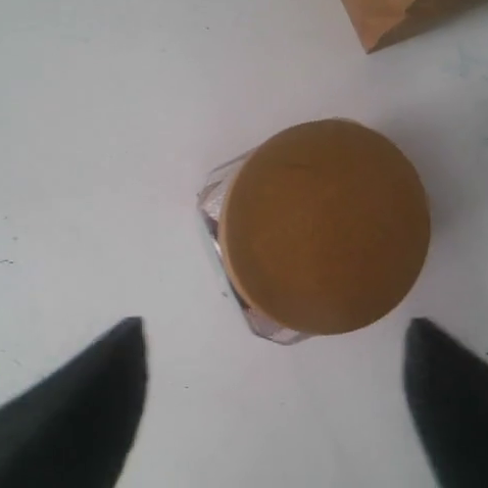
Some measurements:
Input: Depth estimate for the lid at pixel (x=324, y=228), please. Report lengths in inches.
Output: Roughly 8.7 in.
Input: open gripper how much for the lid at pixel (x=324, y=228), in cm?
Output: Roughly 9.1 cm.
